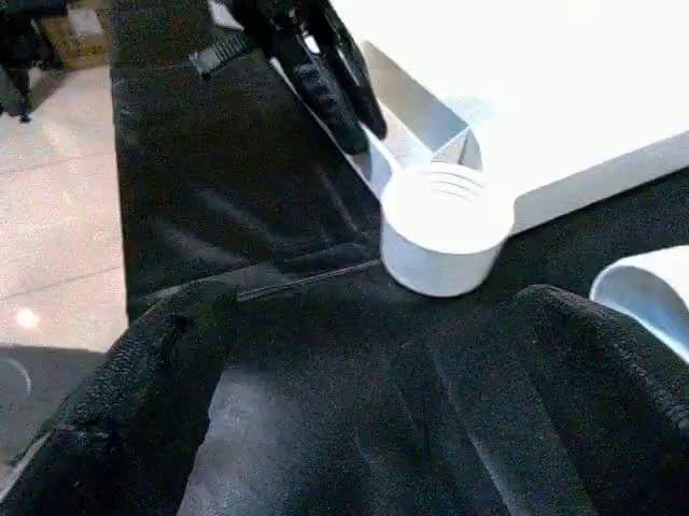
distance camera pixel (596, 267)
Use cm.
22.9
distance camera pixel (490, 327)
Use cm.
20.4
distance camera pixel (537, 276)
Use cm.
22.4
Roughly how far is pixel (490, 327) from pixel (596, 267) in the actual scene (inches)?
3.0
